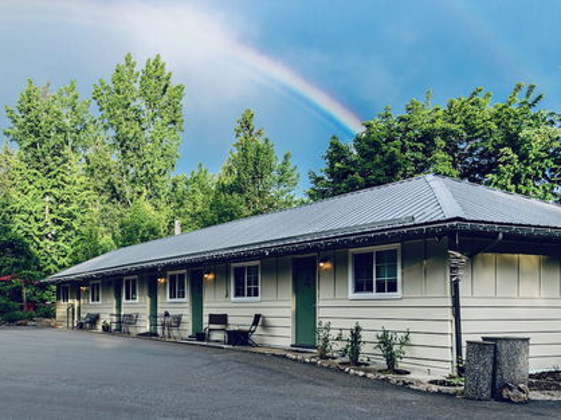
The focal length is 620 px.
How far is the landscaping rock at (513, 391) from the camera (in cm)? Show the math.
Edge pixels: (500, 393), (529, 393)
Real size ≈ 37.9 cm
Size in pixels = 529 − 500 = 29 px
Distance from the camera = focal length × real size / size in pixels = 620 × 37.9 / 29 = 810.3 cm
